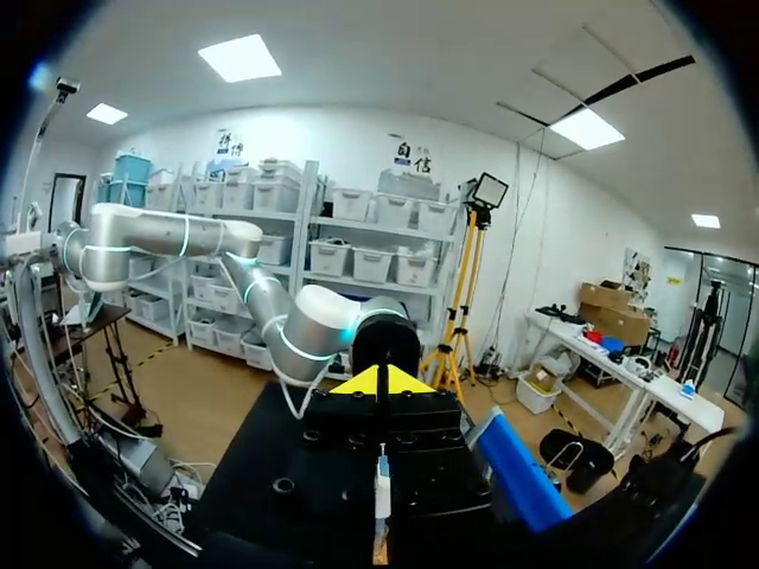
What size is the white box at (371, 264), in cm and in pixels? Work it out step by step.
Physical size ≈ 25.2 cm
Edges: (354, 263), (389, 267)
Apparent size = √((389 − 354)² + (267 − 263)²) = 35 px
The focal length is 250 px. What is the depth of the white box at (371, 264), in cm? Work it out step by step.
Depth = focal length × physical size / apparent size = 250 × 25.2 / 35 = 180.0 cm
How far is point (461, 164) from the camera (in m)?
2.274
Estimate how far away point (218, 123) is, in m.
2.030
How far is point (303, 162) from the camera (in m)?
2.192
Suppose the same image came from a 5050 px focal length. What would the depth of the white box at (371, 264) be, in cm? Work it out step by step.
Depth = focal length × physical size / apparent size = 5050 × 25.2 / 35 = 3636.0 cm
